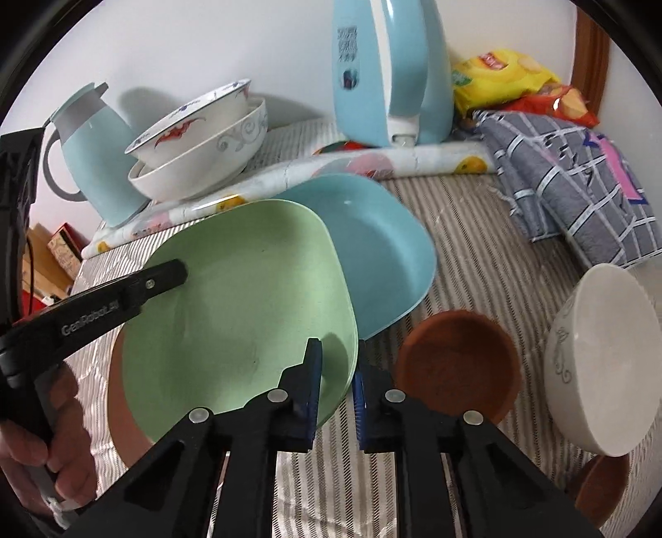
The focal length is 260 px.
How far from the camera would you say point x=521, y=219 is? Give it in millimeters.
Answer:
183 mm.
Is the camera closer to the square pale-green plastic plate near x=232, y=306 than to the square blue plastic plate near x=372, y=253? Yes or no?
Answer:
yes
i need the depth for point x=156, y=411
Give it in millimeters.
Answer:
About 109 mm from the camera.
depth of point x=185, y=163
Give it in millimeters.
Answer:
Somewhere near 193 mm.
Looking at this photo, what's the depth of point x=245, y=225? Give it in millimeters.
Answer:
163 mm.
